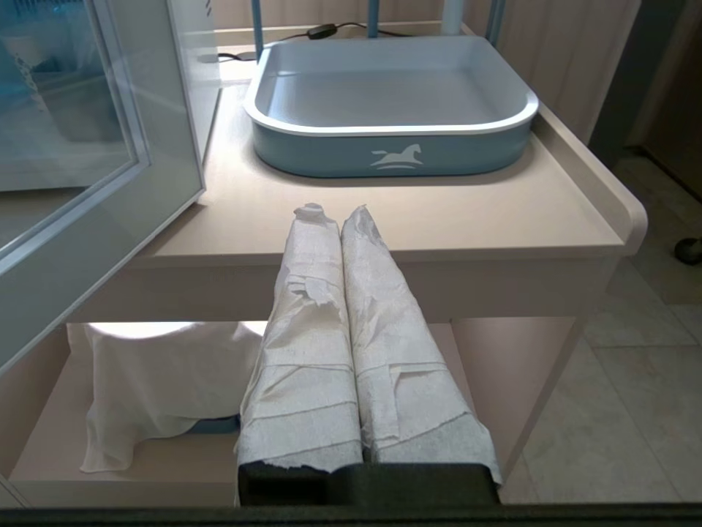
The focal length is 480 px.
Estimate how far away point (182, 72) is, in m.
0.438
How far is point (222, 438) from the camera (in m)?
0.839
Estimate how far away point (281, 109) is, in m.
0.694
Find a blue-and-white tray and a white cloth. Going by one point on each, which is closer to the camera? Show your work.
Blue-and-white tray: at (387, 110), depth ~ 68.9 cm
White cloth: at (156, 394), depth ~ 76.8 cm
Comparison: 68.9 < 76.8
Answer: blue-and-white tray
